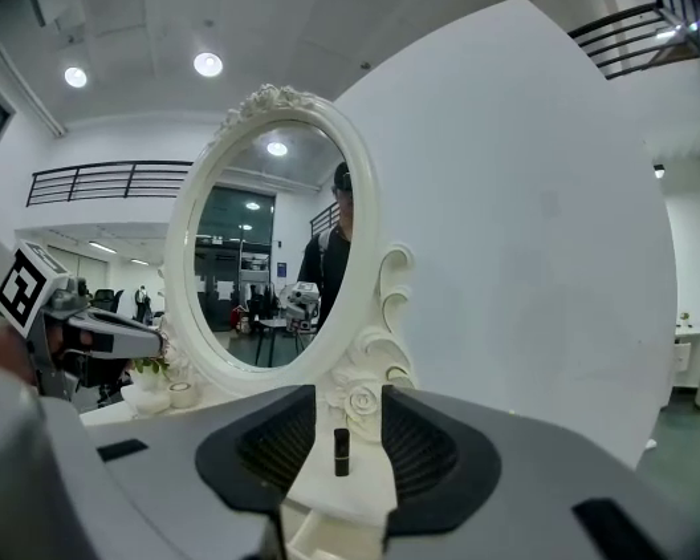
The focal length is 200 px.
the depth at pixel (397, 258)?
About 27.7 centimeters.
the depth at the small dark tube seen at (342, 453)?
About 20.7 centimeters.
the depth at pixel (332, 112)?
About 32.4 centimeters.
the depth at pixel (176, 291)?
About 39.8 centimeters.
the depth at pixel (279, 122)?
About 39.8 centimeters.
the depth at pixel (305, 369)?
About 29.9 centimeters.
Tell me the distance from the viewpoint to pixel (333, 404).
About 29.1 centimeters.
